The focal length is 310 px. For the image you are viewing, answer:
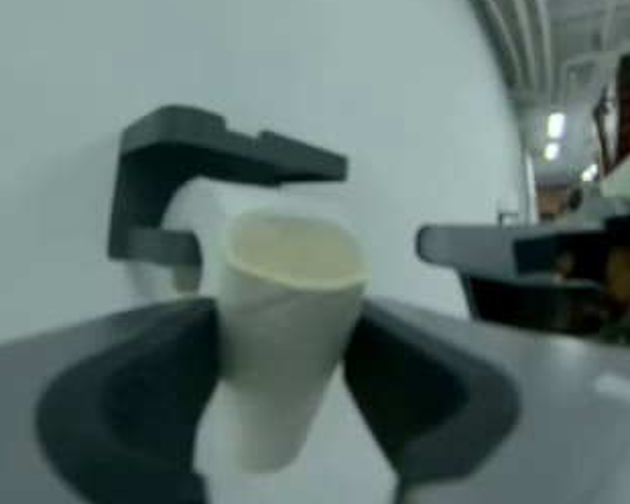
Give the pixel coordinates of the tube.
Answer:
[287,330]

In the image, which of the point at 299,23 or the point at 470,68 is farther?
the point at 470,68

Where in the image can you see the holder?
[214,165]

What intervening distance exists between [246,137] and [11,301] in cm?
18.9

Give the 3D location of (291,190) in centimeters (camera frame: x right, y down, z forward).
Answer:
(-2.5, -6.7, 33.3)

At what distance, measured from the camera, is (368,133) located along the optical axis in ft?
1.50

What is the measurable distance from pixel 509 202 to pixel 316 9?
1.81 meters

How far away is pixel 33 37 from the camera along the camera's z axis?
0.12 metres

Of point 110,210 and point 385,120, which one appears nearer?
point 110,210

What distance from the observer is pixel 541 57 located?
87.49 inches

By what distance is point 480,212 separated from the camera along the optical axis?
1178mm

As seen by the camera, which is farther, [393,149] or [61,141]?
[393,149]

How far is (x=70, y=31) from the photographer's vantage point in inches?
5.43

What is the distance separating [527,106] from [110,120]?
4.34 m

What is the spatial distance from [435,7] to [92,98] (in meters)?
1.15

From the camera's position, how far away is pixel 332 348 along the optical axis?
100 mm

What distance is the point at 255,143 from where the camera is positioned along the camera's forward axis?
17.1 centimetres

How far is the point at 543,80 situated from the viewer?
2.64m

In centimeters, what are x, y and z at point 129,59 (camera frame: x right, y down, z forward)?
(-14.5, -14.0, 17.7)
